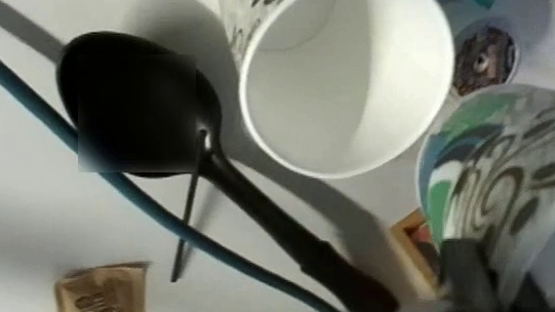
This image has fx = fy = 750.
From the lens, pixel (91, 265) is about four hundred forty-three millimetres away.
Looking through the camera, pixel (536, 100) is about two hundred three millimetres away.
In this image, the depth of pixel (307, 133) is roughly three hundred twenty-six millimetres.
Of pixel (187, 168) and pixel (220, 307), nearest the camera position is pixel (187, 168).
